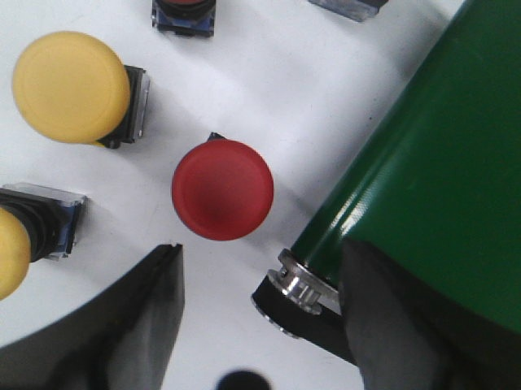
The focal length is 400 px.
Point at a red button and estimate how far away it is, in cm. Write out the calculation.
Location: (223, 180)
Edges: (187, 154), (258, 225)
Apparent size = √((258 - 187)² + (225 - 154)²) = 100 px
True size ≈ 3.8 cm
Depth = focal length × true size / apparent size = 400 × 3.8 / 100 = 15.2 cm
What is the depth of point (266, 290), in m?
0.165
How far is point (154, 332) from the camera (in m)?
0.091
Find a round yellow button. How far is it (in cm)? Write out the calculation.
Location: (71, 87)
Edges: (71, 32), (71, 142)
Apparent size = 142 - 32 = 110 px
True size ≈ 3.7 cm
Depth = focal length × true size / apparent size = 400 × 3.7 / 110 = 13.5 cm
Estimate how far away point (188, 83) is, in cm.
21.5
